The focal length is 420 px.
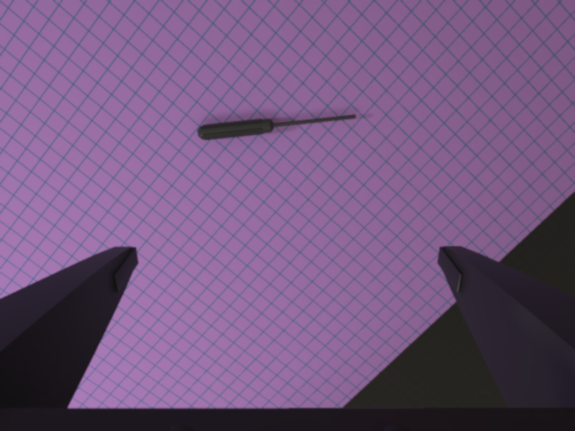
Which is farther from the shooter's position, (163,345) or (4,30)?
(163,345)

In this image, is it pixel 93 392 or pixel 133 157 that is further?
pixel 93 392

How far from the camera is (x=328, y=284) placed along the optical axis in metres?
0.429

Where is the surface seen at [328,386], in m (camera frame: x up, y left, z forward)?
(-0.187, -0.045, 0.461)

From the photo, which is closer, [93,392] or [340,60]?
[340,60]

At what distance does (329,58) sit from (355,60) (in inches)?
0.91

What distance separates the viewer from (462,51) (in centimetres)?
37.3

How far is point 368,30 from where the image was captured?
1.205 feet

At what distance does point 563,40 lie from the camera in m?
0.372

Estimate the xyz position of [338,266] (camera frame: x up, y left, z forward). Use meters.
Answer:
(-0.051, -0.051, 0.424)

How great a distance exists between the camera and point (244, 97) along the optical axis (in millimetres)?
380

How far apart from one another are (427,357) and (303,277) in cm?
93.9

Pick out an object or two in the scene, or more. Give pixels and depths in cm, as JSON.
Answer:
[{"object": "screwdriver", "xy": [253, 127], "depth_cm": 37.4}]

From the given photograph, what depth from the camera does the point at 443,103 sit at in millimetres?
384

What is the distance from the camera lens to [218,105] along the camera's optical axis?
38.1 centimetres

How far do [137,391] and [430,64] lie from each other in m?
0.444

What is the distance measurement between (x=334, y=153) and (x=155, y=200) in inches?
6.91

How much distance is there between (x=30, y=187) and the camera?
0.397 meters
